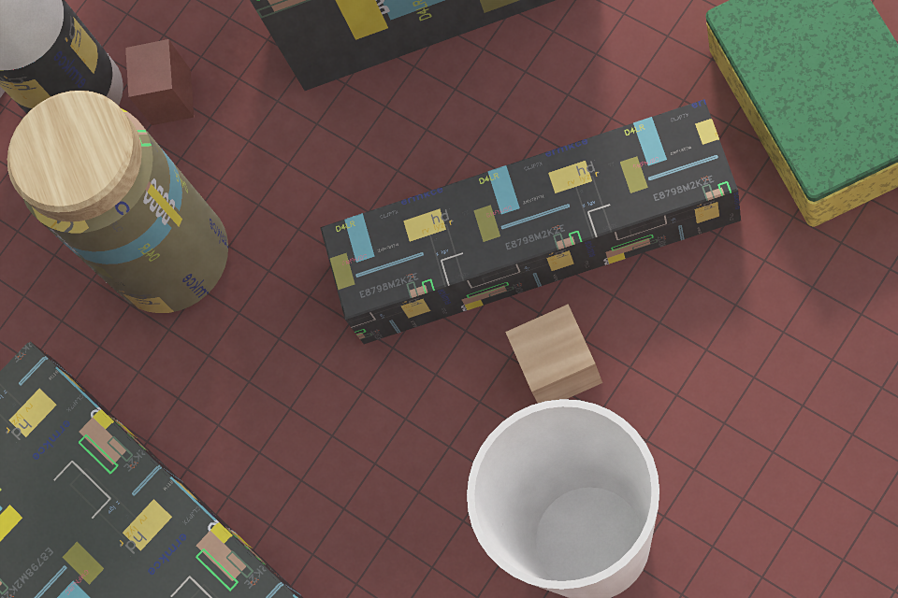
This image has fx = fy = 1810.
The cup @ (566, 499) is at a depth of 80.3 centimeters.
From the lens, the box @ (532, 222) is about 81.1 centimeters away.
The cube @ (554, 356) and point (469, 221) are 7.4 centimeters apart.
